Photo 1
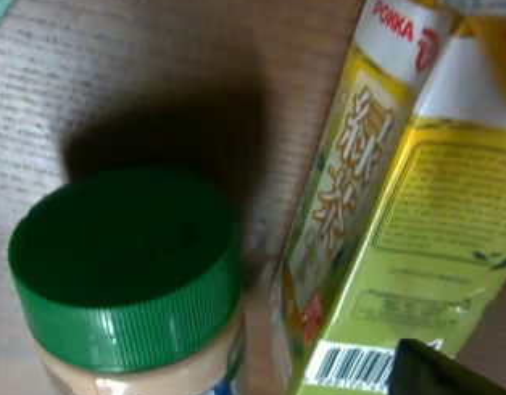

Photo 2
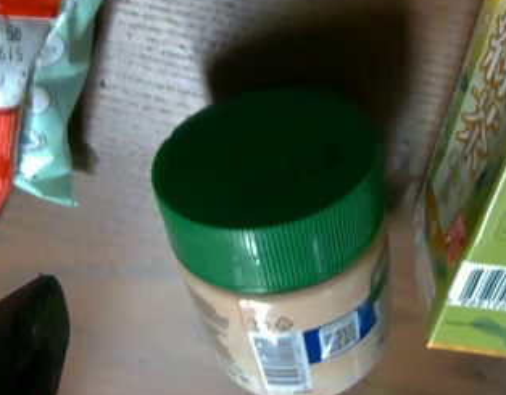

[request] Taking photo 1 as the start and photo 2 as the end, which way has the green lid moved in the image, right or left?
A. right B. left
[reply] A.
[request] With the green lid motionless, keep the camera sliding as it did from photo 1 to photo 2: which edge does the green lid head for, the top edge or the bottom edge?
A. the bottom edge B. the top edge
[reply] B.
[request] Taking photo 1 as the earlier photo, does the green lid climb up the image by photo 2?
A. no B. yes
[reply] B.
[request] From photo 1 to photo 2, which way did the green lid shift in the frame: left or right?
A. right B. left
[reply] A.
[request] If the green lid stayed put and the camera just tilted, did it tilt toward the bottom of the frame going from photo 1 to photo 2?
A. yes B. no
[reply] A.
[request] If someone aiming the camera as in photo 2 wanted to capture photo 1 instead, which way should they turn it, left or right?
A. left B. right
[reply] B.
